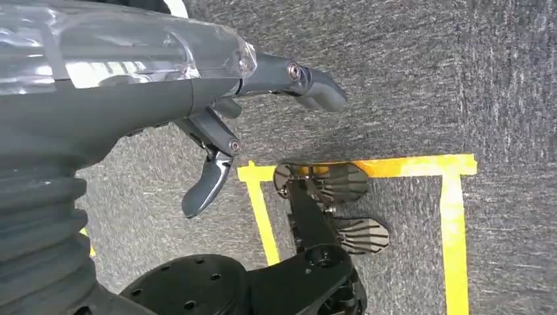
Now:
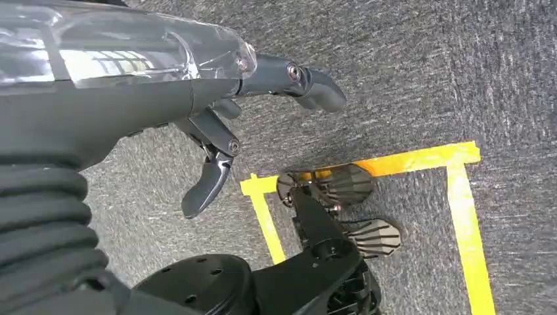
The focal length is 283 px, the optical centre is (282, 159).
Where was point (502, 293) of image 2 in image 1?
[478, 297]
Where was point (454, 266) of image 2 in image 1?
[437, 269]
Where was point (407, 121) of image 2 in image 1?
[410, 127]
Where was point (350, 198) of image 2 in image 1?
[344, 196]
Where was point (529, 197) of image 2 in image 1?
[518, 213]
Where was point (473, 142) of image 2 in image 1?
[472, 155]
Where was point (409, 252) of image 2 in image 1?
[395, 252]
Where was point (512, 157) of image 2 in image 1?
[507, 174]
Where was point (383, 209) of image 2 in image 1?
[375, 209]
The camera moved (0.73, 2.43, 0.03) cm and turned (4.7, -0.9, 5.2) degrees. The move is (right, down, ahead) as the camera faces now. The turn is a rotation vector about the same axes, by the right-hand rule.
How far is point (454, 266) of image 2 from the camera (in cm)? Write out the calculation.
In image 1: (437, 269)
Lens distortion: small
Corrected for the turn = (437, 269) rotated by (-4.7, 0.9, -5.2) degrees = (459, 282)
Disparity in y = 282 - 266 = 16 px
Pixels from centre = 282 - 159 = 123 px
Depth = (focal length * move down - pixels from centre * move ahead) / disparity = (283 * 2.43 - 123 * 0.03) / 16 = (687.69 - 3.69) / 16 = 684 / 16 = 42.8 cm
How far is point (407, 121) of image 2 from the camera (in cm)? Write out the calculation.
In image 1: (410, 127)
Lens distortion: small
Corrected for the turn = (410, 127) rotated by (-4.7, 0.9, -5.2) degrees = (412, 139)
Disparity in y = 139 - 121 = 18 px
Pixels from centre = 139 - 159 = -20 px
Depth = (focal length * move down - pixels from centre * move ahead) / disparity = (283 * 2.43 - (-20) * 0.03) / 18 = (687.69 - (-0.6)) / 18 = 688.29 / 18 = 38.2 cm
